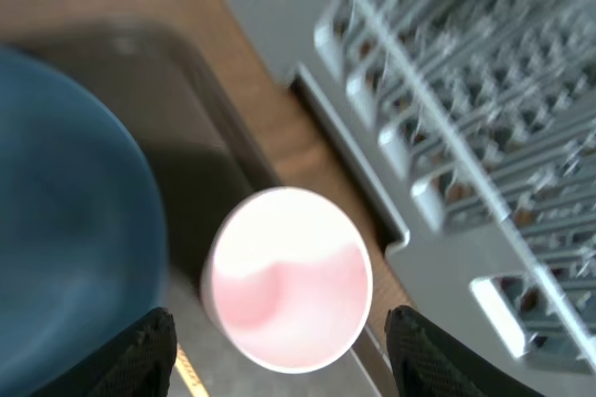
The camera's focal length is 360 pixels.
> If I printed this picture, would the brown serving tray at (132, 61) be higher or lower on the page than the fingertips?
higher
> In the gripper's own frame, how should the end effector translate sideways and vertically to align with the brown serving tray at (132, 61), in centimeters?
left: 10.2 cm and up: 4.9 cm
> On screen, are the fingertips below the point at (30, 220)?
yes
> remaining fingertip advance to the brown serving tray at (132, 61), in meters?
0.195 m
